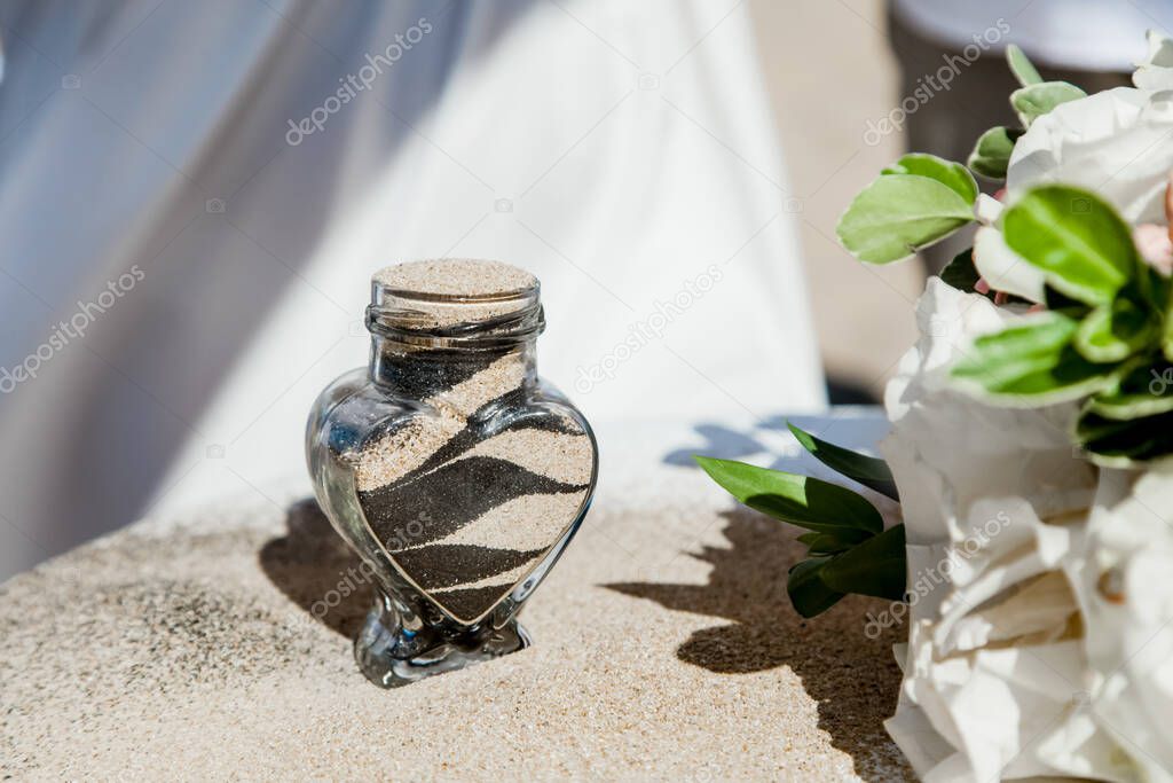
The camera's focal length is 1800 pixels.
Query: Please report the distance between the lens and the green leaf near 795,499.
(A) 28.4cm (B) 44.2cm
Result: B
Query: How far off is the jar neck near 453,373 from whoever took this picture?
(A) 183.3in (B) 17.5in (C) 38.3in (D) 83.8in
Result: B
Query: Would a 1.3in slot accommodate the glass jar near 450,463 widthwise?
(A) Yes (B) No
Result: B
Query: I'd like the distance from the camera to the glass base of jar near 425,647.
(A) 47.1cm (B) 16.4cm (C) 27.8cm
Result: A
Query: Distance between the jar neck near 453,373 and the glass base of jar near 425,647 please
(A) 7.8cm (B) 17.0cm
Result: A
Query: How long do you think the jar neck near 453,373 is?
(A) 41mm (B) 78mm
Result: A
